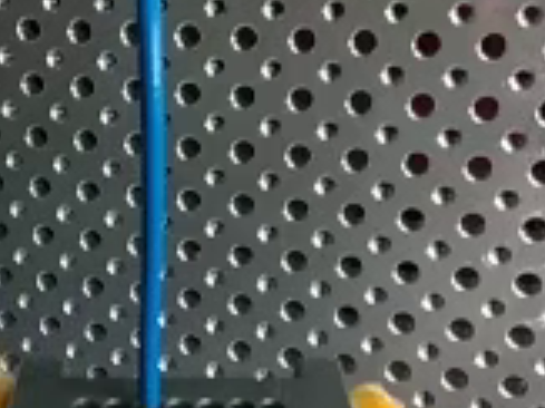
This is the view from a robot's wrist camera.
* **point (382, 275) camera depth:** 0.367 m
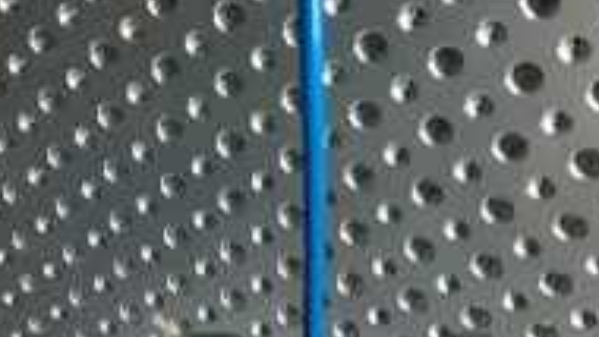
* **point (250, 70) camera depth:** 0.267 m
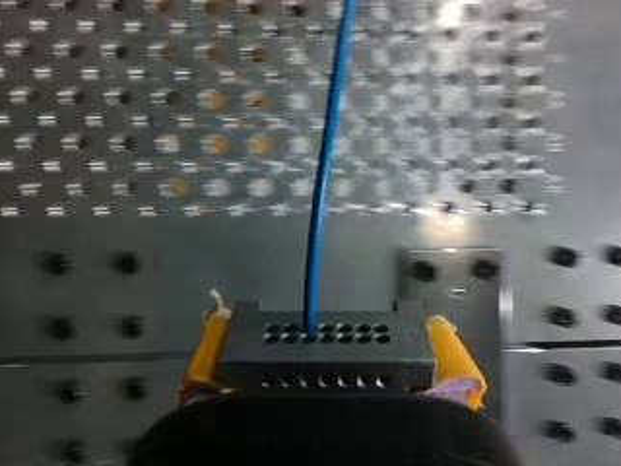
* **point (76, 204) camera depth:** 0.266 m
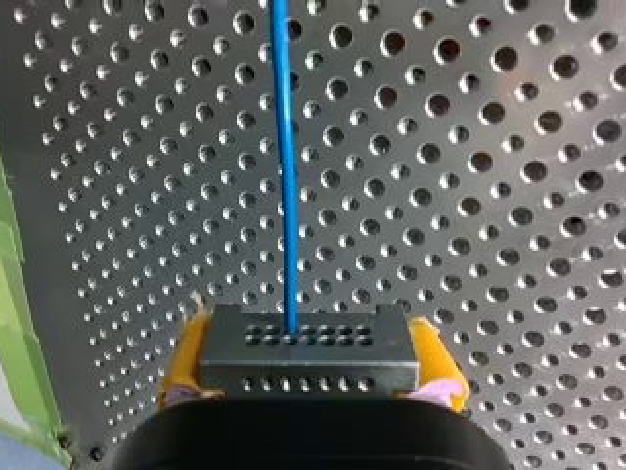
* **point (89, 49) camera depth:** 0.266 m
